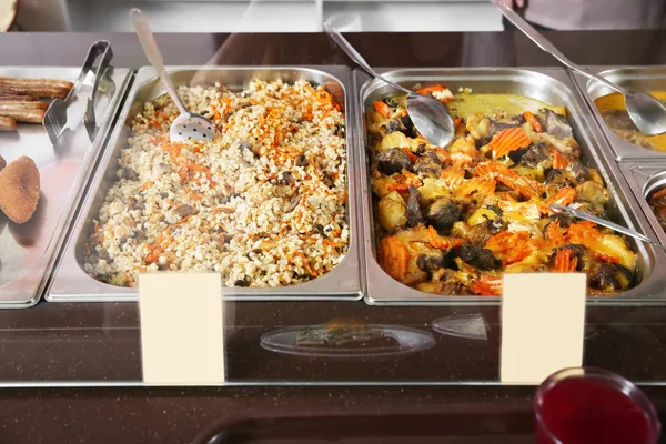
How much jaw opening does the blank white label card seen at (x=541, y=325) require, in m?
about 0.081 meters
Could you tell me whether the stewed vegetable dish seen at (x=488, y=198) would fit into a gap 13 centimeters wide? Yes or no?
no
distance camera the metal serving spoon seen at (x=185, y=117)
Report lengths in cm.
about 129.5 centimeters
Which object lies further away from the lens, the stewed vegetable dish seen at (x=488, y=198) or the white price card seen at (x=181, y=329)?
the stewed vegetable dish
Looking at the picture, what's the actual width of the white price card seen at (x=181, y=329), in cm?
about 7.9 centimeters
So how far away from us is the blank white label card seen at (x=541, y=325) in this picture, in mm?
about 935 millimeters
